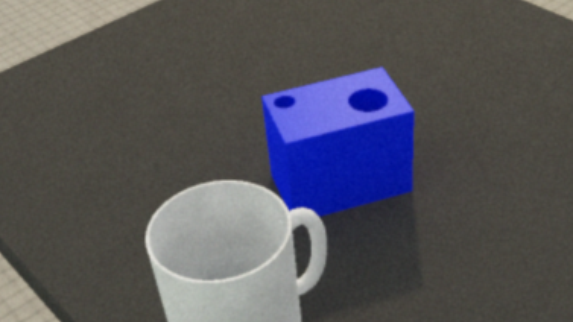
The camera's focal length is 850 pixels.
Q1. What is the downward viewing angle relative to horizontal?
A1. 39°.

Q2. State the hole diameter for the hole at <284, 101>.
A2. 1.7 cm.

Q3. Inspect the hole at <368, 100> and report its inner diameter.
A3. 3.0 cm.

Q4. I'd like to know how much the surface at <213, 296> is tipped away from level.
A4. 90°.

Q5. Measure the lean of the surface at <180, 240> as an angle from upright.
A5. 0°.

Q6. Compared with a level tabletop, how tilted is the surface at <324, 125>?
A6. 2°.

